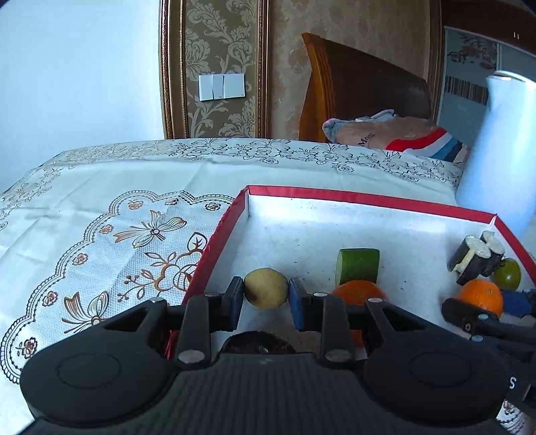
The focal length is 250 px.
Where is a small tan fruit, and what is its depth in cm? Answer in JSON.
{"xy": [267, 286], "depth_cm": 14.5}
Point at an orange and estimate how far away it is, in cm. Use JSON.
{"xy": [475, 293], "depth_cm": 13.4}
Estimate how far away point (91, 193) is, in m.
0.30
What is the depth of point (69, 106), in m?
0.55
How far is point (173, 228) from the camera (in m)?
0.24
